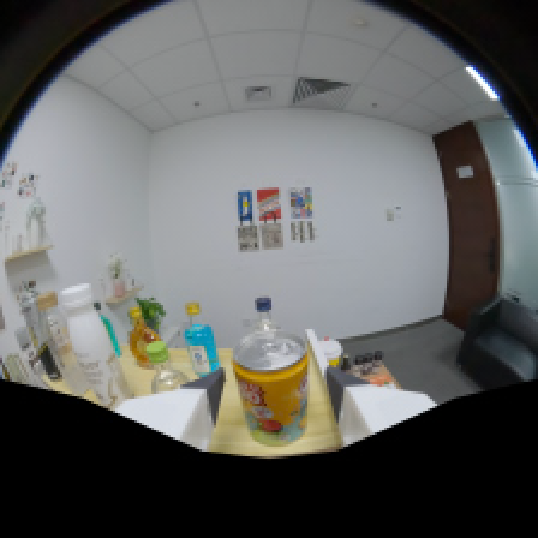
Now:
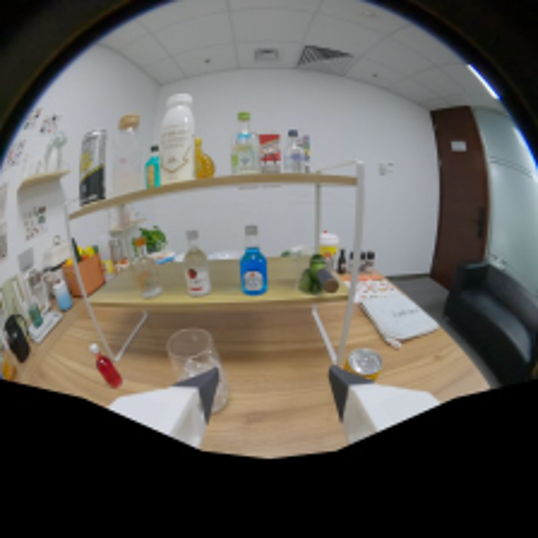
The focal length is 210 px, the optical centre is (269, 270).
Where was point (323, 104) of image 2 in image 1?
[322, 148]
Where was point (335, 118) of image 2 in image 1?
[336, 164]
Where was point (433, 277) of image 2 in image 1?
[446, 318]
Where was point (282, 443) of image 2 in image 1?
out of view
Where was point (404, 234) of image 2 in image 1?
[415, 280]
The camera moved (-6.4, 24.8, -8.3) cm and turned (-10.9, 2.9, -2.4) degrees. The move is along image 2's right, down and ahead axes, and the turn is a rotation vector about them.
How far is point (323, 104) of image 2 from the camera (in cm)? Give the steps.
In image 1: (322, 148)
Lens distortion: too large to triangulate
Depth ≈ 161.7 cm
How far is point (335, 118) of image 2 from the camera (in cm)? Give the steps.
In image 1: (336, 164)
Lens distortion: too large to triangulate
Depth ≈ 168.4 cm
